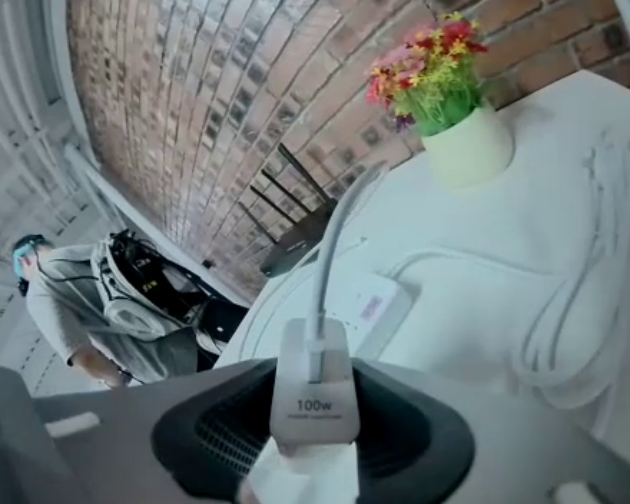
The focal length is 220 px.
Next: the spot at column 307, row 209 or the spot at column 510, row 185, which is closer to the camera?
The spot at column 510, row 185 is the nearer one.

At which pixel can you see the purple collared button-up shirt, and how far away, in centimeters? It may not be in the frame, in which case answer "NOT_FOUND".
NOT_FOUND

